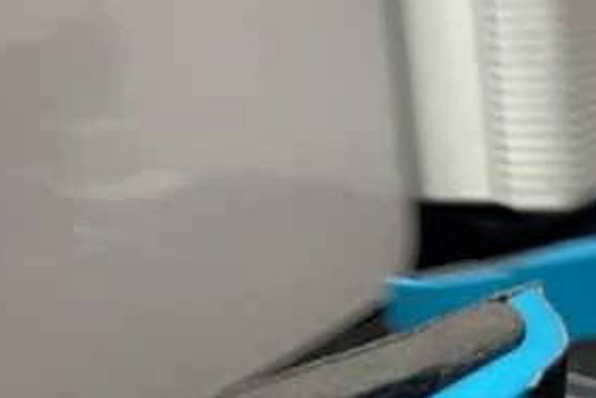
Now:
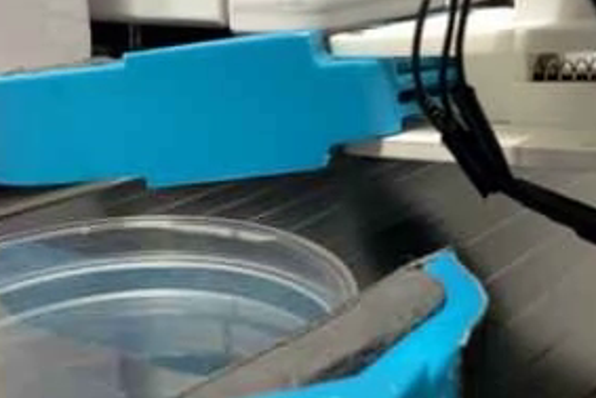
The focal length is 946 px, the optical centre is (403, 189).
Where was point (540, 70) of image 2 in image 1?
out of view
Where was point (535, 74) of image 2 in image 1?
out of view
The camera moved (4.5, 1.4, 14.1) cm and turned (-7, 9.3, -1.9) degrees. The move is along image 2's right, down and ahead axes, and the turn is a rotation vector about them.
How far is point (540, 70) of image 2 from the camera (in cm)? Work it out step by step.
In image 1: out of view, so can't triangulate
Depth by eye: about 20.9 cm
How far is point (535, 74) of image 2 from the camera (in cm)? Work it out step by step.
In image 1: out of view, so can't triangulate
Depth by eye: about 21.0 cm
